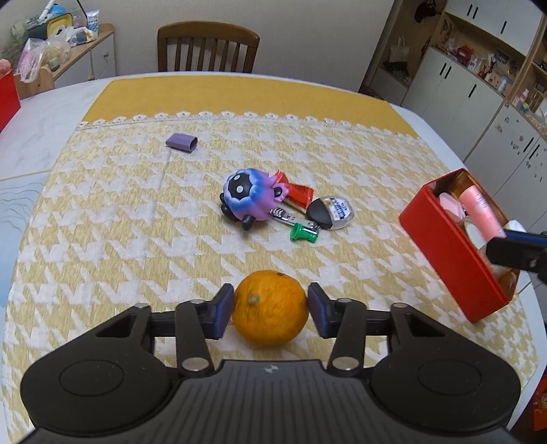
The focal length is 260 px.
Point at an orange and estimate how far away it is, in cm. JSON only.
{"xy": [269, 307], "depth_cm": 12.1}
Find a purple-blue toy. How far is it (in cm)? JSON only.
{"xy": [247, 196], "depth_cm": 22.1}
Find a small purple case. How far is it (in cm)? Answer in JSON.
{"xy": [181, 141], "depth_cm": 29.0}
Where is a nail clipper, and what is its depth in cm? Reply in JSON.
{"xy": [283, 214], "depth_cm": 26.2}
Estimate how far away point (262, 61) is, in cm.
103.0
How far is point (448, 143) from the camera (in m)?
1.814
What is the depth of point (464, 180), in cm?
34.0
